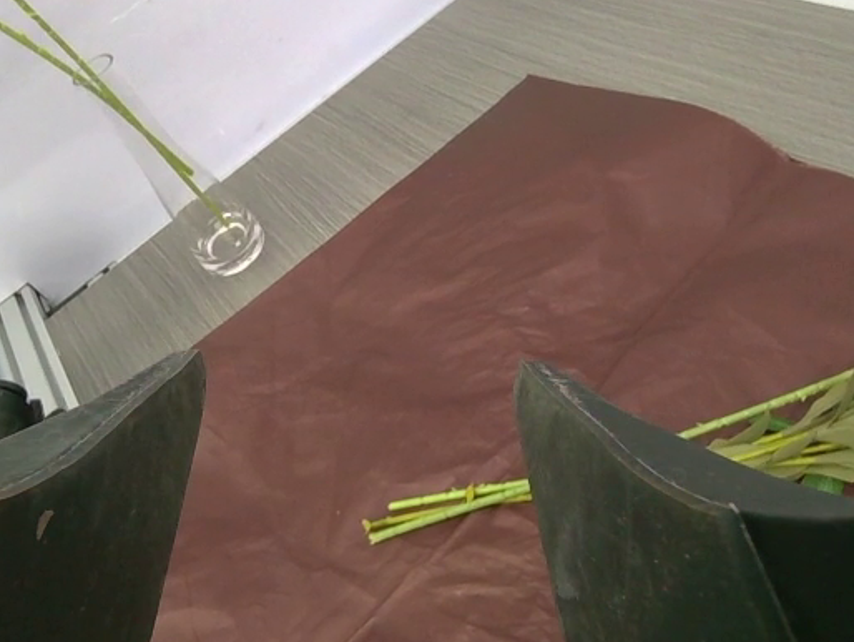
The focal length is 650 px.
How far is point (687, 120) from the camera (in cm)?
49.9
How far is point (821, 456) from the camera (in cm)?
32.0
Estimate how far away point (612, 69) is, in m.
0.59
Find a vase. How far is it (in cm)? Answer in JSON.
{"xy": [226, 232], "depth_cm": 61.3}
